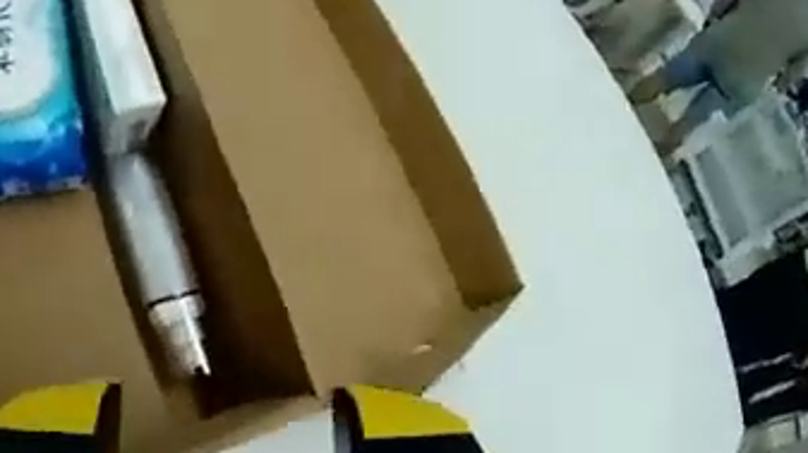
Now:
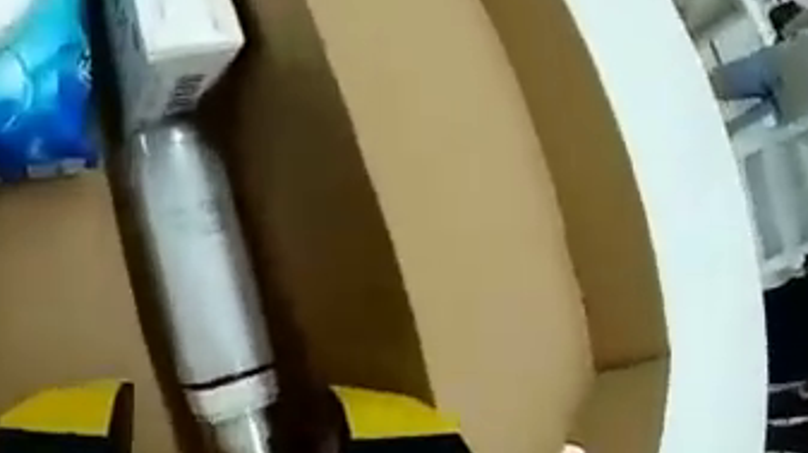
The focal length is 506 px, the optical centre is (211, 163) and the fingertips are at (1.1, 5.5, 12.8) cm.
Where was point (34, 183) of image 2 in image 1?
[49, 194]
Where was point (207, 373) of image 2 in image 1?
[159, 294]
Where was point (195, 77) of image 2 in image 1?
[141, 124]
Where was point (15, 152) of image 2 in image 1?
[41, 171]
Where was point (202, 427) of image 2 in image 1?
[158, 330]
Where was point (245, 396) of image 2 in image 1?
[184, 308]
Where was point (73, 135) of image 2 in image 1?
[75, 161]
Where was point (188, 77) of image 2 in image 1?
[137, 124]
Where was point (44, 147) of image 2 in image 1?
[58, 168]
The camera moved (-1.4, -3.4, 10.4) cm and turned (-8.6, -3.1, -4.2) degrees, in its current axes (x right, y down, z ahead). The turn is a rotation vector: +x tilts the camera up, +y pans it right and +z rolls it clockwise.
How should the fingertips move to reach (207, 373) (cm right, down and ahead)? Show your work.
Same point in image 1: (159, 294)
Lens distortion: small
Without the rotation = (159, 294) rotated by (8.6, 3.1, 4.2) degrees = (181, 212)
Disparity in y = 212 - 373 = -161 px
Pixels from centre = 212 - 163 = 49 px
Depth = (focal length * move down - pixels from centre * move ahead) / disparity = (506 * (-3.4) - 49 * 10.4) / (-161) = (-1720.4 - 509.6) / (-161) = -2230 / (-161) = 13.9 cm
Right of the camera: about -0.1 cm
Down from the camera: about 6.1 cm
Offset = (right, down, depth) - fingertips = (-0.1, 6.1, 13.9) - (1.1, 5.5, 12.8) = (-1.2, 0.6, 1.1) cm
Between the fingers? maybe
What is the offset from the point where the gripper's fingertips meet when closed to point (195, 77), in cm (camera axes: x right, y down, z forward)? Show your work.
Same point in image 1: (141, 124)
Lens distortion: small
Without the rotation = (141, 124) rotated by (8.6, 3.1, 4.2) degrees = (173, 42)
Disparity in y = 42 - 77 = -35 px
Pixels from centre = 42 - 163 = -121 px
Depth = (focal length * move down - pixels from centre * move ahead) / disparity = (506 * (-3.4) - (-121) * 10.4) / (-35) = (-1720.4 - (-1258.4)) / (-35) = -462 / (-35) = 13.2 cm
Right of the camera = (x - centre x) * depth / focal length = (195 - 211) * 13.2 / 506 = -0.4 cm
Down from the camera = (y - centre y) * depth / focal length = (77 - 163) * 13.2 / 506 = -2.2 cm
Offset = (right, down, depth) - fingertips = (-0.4, -2.2, 13.2) - (1.1, 5.5, 12.8) = (-1.5, -7.7, 0.4) cm
Between the fingers? no
